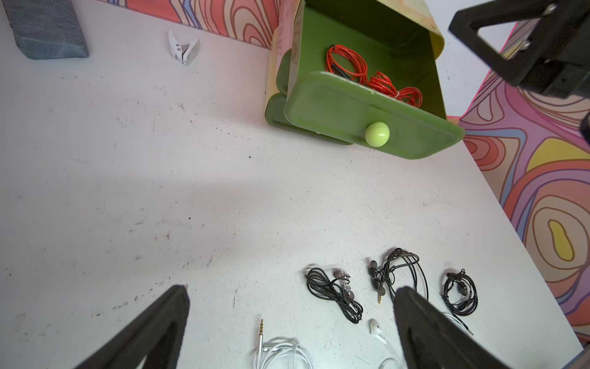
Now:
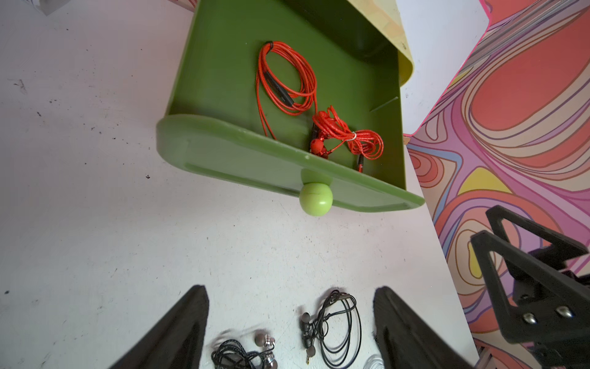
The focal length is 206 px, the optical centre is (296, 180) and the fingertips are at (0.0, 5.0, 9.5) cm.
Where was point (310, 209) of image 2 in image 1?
[372, 140]
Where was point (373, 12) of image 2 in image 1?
[406, 11]
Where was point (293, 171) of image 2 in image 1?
[360, 112]
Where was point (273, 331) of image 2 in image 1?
[347, 271]
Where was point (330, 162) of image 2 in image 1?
[385, 97]
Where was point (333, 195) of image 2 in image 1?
[389, 130]
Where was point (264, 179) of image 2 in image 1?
[339, 127]
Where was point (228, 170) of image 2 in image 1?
[320, 118]
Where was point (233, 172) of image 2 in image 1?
[322, 120]
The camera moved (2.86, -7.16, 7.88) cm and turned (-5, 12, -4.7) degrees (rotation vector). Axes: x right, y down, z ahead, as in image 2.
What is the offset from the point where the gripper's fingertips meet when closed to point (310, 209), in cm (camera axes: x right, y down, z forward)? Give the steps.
In image 1: (372, 140)
Lens distortion: small, but non-square pixels can throw off triangulation
Estimated depth ≈ 14.1 cm
Right of the camera ≈ 1.0 cm
Down from the camera ≈ 1.8 cm
Offset = (right, down, depth) - fingertips = (1.0, 1.8, 14.1) - (0.0, 5.0, 9.5) = (1.0, -3.2, 4.6) cm
Is that point where the fingertips would close? no
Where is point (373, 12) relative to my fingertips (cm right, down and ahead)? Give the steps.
In image 1: (406, 11)
Lens distortion: small, but non-square pixels can throw off triangulation
Estimated depth ≈ 16.8 cm
Right of the camera ≈ 6.3 cm
Down from the camera ≈ -12.9 cm
Offset = (right, down, depth) - fingertips = (6.3, -12.9, 16.8) - (0.0, 5.0, 9.5) = (6.3, -17.9, 7.3) cm
Is that point where the fingertips would close? no
